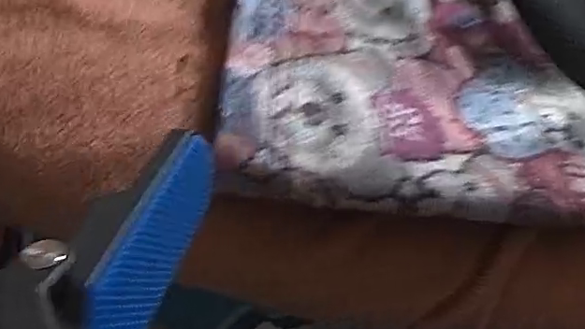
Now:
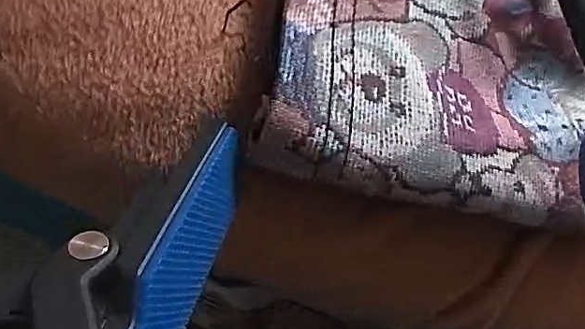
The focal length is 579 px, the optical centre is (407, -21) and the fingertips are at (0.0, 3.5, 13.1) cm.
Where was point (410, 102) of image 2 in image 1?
[351, 121]
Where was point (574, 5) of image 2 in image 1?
[532, 5]
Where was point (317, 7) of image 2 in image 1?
[256, 53]
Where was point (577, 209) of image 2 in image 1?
[546, 203]
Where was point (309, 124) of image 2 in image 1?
[251, 149]
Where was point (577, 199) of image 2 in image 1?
[545, 193]
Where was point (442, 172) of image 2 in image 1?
[383, 180]
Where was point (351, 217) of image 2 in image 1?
[311, 231]
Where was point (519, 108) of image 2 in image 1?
[475, 114]
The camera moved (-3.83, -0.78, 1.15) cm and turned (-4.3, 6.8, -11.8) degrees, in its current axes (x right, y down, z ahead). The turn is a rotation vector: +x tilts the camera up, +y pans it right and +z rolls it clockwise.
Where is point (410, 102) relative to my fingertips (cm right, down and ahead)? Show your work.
In image 1: (351, 121)
Lens distortion: small
With the camera's turn undone = (351, 121) rotated by (4.3, -6.8, 11.8) degrees = (258, 57)
Shift in x = 258 - 410 = -152 px
Pixels from centre = 258 - 407 = -149 px
Depth = (focal length * move right - pixels from centre * move ahead) / shift = (579 * (-3.83) - (-149) * 1.15) / (-152) = (-2217.57 - (-171.35)) / (-152) = -2046.22 / (-152) = 13.5 cm
Right of the camera = (x - centre x) * depth / focal length = (410 - 407) * 13.5 / 579 = 0.1 cm
Down from the camera = (y - centre y) * depth / focal length = (102 - (-21)) * 13.5 / 579 = 2.9 cm
From the fingertips = (right, down, depth) - fingertips = (0.1, 2.9, 13.5) - (0.0, 3.5, 13.1) = (0.1, -0.6, 0.4) cm
Would closing now pinch that exact spot? maybe
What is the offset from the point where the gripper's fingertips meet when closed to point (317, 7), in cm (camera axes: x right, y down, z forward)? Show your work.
In image 1: (256, 53)
Lens distortion: small
With the camera's turn undone = (256, 53) rotated by (4.3, -6.8, 11.8) degrees = (173, -29)
Shift in x = 173 - 317 = -144 px
Pixels from centre = 173 - 407 = -234 px
Depth = (focal length * move right - pixels from centre * move ahead) / shift = (579 * (-3.83) - (-234) * 1.15) / (-144) = (-2217.57 - (-269.1)) / (-144) = -1948.47 / (-144) = 13.5 cm
Right of the camera = (x - centre x) * depth / focal length = (317 - 407) * 13.5 / 579 = -2.1 cm
Down from the camera = (y - centre y) * depth / focal length = (7 - (-21)) * 13.5 / 579 = 0.7 cm
From the fingertips = (right, down, depth) - fingertips = (-2.1, 0.7, 13.5) - (0.0, 3.5, 13.1) = (-2.1, -2.8, 0.4) cm
Would closing now pinch that exact spot? no
